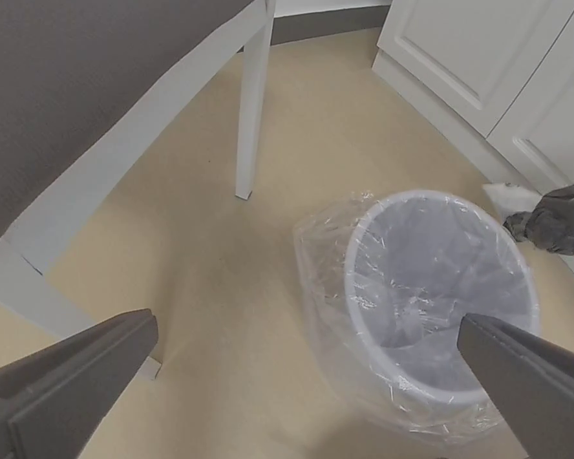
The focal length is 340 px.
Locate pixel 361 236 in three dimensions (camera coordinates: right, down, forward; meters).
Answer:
(0.075, 0.009, 0.334)

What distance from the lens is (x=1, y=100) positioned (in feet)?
0.32

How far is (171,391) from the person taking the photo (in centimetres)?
45.0

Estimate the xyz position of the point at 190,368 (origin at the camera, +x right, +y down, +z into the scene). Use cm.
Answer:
(-13.7, 20.2, 46.8)

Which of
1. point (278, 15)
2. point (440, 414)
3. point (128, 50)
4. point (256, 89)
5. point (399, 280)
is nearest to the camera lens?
point (128, 50)

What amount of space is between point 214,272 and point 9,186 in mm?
458

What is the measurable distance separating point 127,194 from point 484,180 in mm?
798

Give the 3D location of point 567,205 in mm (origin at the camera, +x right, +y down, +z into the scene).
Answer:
(367, -13, 357)

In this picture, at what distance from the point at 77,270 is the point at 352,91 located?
751 mm

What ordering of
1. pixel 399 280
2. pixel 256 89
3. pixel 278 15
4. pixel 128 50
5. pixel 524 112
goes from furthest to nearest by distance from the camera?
pixel 278 15
pixel 524 112
pixel 399 280
pixel 256 89
pixel 128 50

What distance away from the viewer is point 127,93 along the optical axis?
12.6 centimetres

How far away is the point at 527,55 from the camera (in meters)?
0.50

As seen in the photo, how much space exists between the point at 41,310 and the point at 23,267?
39 millimetres

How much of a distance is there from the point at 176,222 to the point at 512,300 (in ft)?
1.69

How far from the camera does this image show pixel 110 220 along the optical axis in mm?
550

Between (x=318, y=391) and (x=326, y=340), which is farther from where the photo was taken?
(x=318, y=391)

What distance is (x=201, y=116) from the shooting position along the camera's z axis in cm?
69.8

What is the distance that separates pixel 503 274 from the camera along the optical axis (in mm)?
359

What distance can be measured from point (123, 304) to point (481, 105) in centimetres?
80.7

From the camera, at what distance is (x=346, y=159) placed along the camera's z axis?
0.70 metres

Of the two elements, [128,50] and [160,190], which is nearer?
[128,50]

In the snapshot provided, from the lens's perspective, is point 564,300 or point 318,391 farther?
point 564,300

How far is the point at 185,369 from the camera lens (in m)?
0.47
